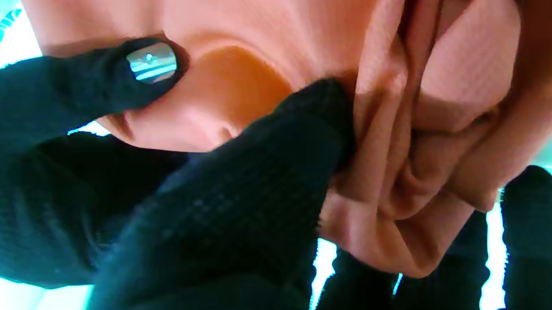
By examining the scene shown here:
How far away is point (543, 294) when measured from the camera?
0.297 feet

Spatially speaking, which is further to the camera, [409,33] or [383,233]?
[383,233]

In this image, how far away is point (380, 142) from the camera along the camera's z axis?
0.085 m

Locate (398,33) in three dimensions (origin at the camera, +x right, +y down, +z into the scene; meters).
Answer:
(0.028, -0.028, 0.078)

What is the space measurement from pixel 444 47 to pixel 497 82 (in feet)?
0.045

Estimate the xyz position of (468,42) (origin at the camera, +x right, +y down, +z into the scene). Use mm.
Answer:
(40, -23, 68)

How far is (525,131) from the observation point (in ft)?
0.259

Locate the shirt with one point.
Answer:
[308, 24]

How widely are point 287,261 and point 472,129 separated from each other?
0.058 metres

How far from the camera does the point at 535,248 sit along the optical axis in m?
0.095

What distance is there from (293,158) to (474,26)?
45mm

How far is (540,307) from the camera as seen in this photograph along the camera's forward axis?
3.52 inches

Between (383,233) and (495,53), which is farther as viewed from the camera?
(383,233)

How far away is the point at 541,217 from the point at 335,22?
0.081 metres

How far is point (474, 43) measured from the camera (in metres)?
0.067

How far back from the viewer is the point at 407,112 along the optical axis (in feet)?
0.275

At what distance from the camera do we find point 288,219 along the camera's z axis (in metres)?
0.066
